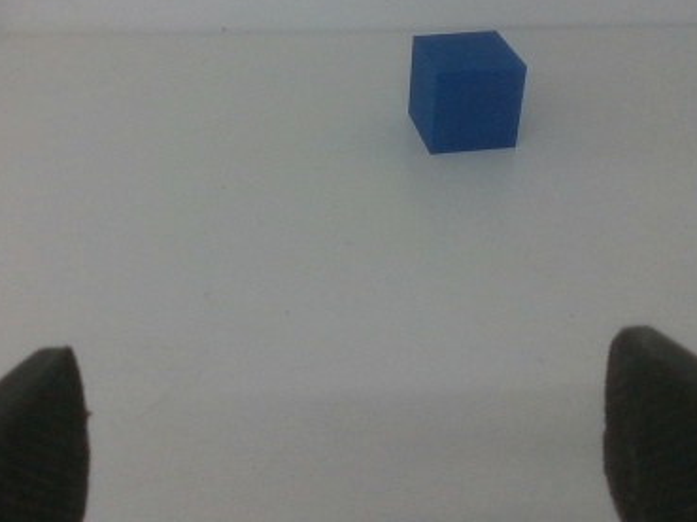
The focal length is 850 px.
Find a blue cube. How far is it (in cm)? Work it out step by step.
Position in the image: (465, 87)
Edge pixels: (463, 32), (471, 149)
Size in pixels = √((471 − 463)² + (149 − 32)²) = 117 px
Physical size ≈ 6.8 cm
Distance = focal length × physical size / size in pixels = 850 × 6.8 / 117 = 49.4 cm
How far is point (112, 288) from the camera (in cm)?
38.1
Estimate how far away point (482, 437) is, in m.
0.310
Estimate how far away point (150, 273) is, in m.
0.390
